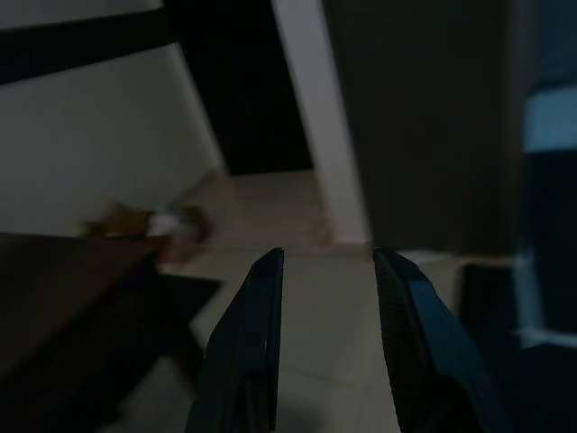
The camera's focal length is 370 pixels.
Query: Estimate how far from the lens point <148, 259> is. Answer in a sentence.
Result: The estimated depth of point <148, 259> from the camera is 49.1 centimeters.
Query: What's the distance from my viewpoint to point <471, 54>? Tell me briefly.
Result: Along the camera's viewing axis, point <471, 54> is 91.0 centimeters out.
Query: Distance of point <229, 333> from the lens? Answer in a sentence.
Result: As far as I can tell, point <229, 333> is 7.3 centimeters from the camera.
